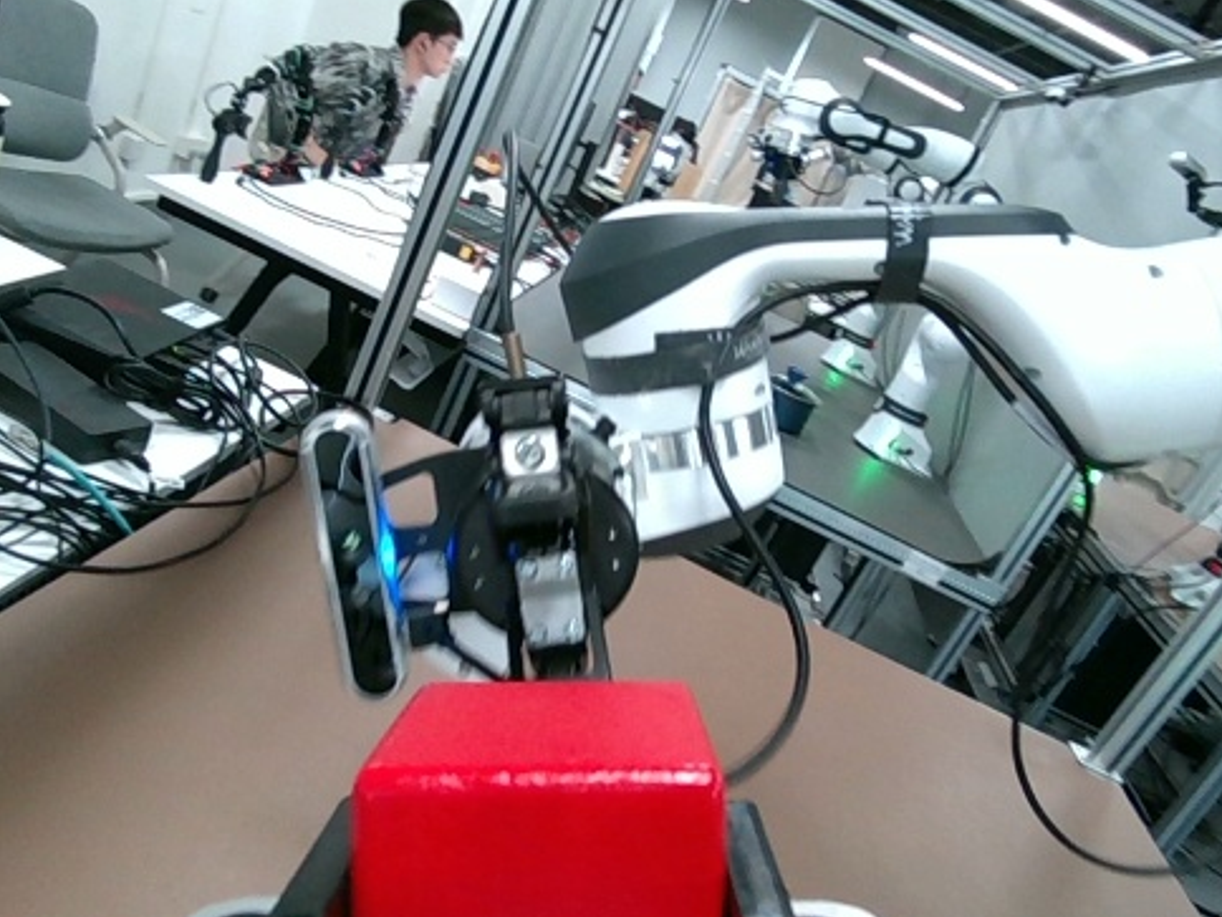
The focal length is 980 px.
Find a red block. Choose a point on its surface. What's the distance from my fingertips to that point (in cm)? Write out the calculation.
Where the fingertips would meet: pixel (547, 851), depth ≈ 16.4 cm
Red block: pixel (536, 822), depth ≈ 12.6 cm
Forward = object depth − fingertip depth = 12.6 − 16.4 = -3.8 cm
Right of the fingertips ≈ 0.1 cm
Down from the fingertips ≈ -1.8 cm
Straight-line distance = √(forward² + right² + down²) = √((-3.8)² + 0.1² + (-1.8)²) = 4.2 cm
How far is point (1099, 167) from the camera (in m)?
2.638
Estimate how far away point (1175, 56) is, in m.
2.419
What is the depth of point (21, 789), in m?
0.605
